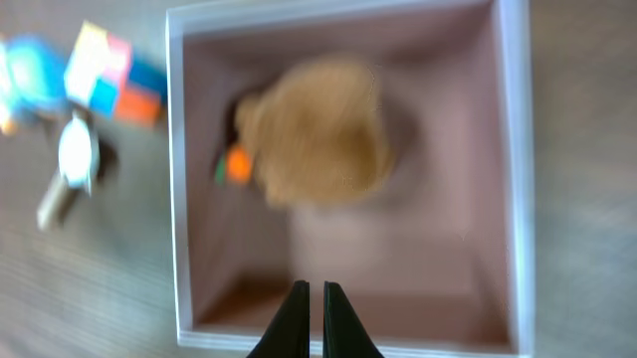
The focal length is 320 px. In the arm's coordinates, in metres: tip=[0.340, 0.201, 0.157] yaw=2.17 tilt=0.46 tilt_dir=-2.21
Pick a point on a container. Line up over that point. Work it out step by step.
Container: pixel (423, 250)
Going straight down, the gripper lands at: (349, 222)
Error right in the image: about 0.057 m
Error up in the image: about -0.021 m
Image right, in the arm's axes = (cos(yaw), sin(yaw)) = (cos(2.17), sin(2.17)) = (-0.564, 0.826)
Image up, in the arm's axes = (-sin(yaw), cos(yaw)) = (-0.826, -0.564)
Move = error right * image right + error up * image up = 0.057 * (-0.564, 0.826) + (-0.021) * (-0.826, -0.564) = (-0.015, 0.059) m
Target = tip + move = (0.340, 0.201) + (-0.015, 0.059) = (0.325, 0.260) m
Distance to move = sqrt((-0.015)^2 + 0.059^2) = 0.061 m
Lined up already (within 0.02 m)? 0.061 >= 0.02, so no
